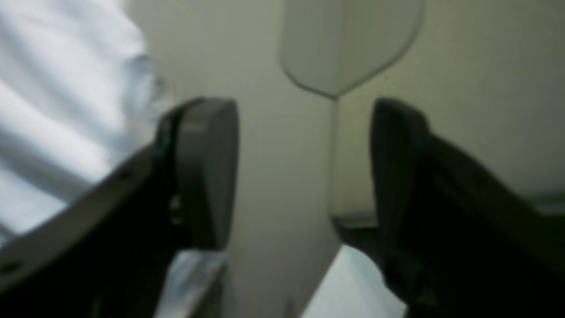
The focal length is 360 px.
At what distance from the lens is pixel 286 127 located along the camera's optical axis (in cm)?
27.6

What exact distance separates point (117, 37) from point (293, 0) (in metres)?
0.149

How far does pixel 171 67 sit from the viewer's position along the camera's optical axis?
24.1 centimetres

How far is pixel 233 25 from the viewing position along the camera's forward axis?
0.888 feet

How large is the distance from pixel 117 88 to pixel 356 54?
0.183 meters

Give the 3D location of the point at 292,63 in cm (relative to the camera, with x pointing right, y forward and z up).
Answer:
(0.8, 29.1, 7.7)

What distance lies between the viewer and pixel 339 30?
323mm

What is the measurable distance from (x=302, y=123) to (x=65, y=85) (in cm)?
15.8

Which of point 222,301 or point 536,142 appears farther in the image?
point 222,301

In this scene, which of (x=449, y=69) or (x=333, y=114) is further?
(x=333, y=114)

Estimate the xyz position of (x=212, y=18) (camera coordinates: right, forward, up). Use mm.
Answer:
(-51, 264, 103)

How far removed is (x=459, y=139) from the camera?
0.653 ft

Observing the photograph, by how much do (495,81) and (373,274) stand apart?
0.172m

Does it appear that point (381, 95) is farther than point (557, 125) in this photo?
Yes

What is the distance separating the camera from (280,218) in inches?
10.19

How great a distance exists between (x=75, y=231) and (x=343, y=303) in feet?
0.785

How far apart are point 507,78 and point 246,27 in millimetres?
183

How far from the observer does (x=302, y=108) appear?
286mm

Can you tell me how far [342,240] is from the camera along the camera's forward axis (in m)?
0.280

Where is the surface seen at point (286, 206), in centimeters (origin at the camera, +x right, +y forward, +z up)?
(0.3, 26.3, -3.4)

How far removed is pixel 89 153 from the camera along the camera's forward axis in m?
0.207
